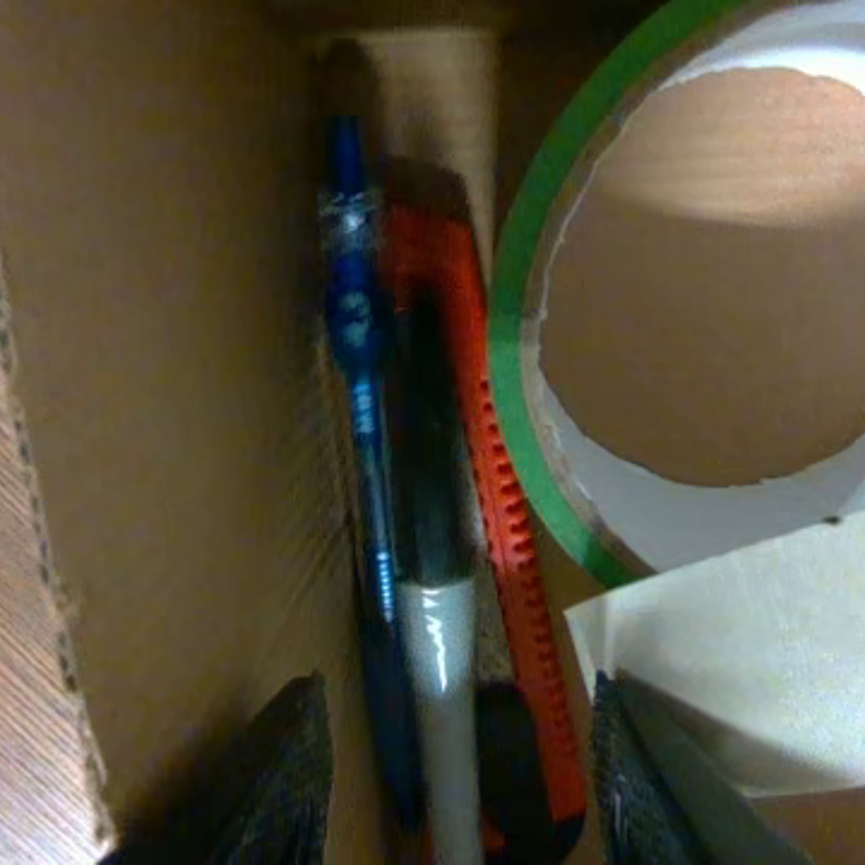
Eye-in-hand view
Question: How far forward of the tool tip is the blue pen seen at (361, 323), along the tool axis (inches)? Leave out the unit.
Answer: 2.2

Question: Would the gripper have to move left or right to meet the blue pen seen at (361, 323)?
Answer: left

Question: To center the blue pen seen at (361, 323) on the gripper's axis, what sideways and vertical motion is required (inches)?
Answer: left 0.7 and up 1.3

